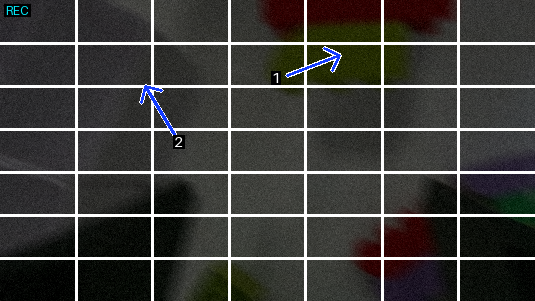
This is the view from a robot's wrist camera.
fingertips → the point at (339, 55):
5 centimeters
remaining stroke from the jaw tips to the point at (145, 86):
9 centimeters
